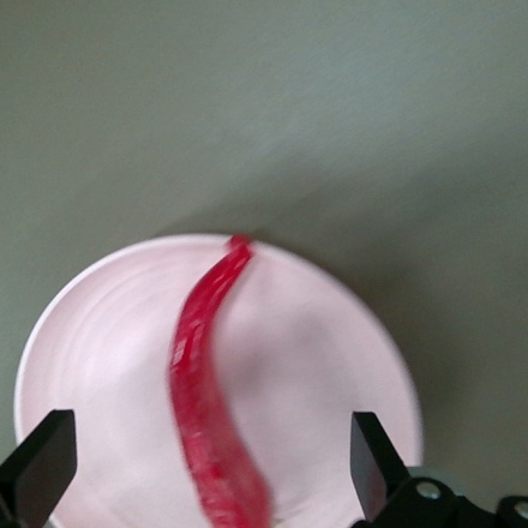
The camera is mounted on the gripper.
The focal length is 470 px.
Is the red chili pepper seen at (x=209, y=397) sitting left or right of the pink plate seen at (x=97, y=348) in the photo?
right
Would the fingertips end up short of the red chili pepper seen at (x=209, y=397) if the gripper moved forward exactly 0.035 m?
yes
